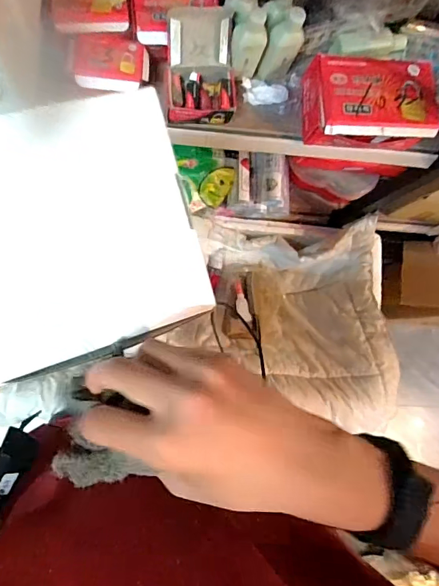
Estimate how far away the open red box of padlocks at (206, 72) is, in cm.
58.2
